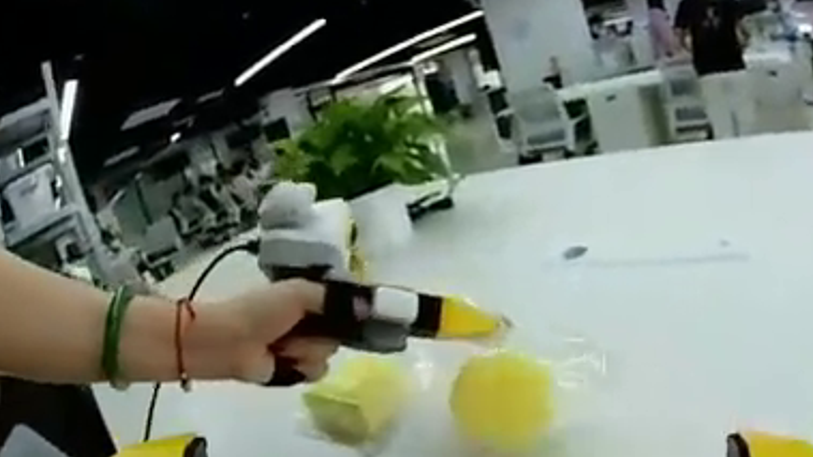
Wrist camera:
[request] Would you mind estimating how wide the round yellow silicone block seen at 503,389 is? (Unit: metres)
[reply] 0.073
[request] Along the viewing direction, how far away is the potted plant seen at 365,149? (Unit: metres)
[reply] 0.830
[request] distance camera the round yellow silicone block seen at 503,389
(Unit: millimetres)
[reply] 298
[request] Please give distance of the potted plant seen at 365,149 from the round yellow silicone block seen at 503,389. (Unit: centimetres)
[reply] 63.9
